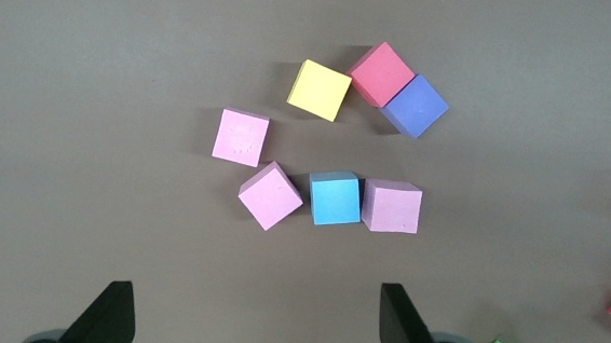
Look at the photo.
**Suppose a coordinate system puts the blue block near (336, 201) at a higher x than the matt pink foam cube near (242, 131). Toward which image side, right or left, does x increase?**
right

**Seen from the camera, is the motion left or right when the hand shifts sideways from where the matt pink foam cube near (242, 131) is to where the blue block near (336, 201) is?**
right

